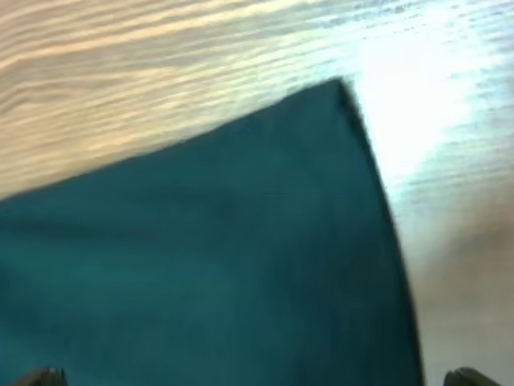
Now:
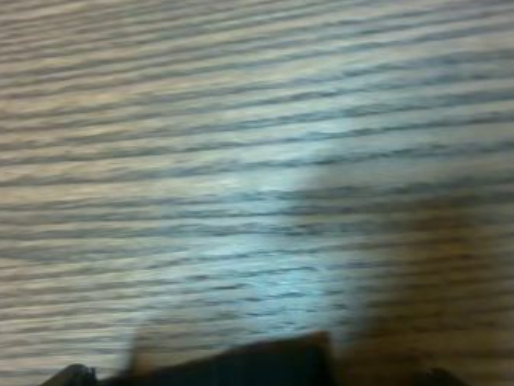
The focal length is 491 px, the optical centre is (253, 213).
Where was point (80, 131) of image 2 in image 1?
out of view
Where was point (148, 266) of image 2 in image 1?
[246, 57]
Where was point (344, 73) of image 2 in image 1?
out of view
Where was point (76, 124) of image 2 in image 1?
out of view
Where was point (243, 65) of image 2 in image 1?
out of view
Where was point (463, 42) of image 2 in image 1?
out of view
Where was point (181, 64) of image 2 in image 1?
out of view
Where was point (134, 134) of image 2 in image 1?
out of view
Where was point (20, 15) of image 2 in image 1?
out of view
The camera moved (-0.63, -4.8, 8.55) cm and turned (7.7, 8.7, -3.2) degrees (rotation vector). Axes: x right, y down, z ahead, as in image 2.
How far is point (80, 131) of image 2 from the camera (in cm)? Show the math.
Match in image 1: out of view, so can't triangulate
Estimated depth ≈ 11.7 cm
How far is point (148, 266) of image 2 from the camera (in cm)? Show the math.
Match in image 1: (246, 57)
Lens distortion: small
With the camera's turn undone = (246, 57) rotated by (-7.7, -8.7, 3.2) degrees = (179, 124)
Disparity in y = 124 - 266 = -142 px
Pixels from centre = 124 - 213 = -89 px
Depth = (focal length * move down - pixels from centre * move ahead) / disparity = (491 * (-4.8) - (-89) * 8.55) / (-142) = (-2356.8 - (-760.95)) / (-142) = -1595.85 / (-142) = 11.2 cm
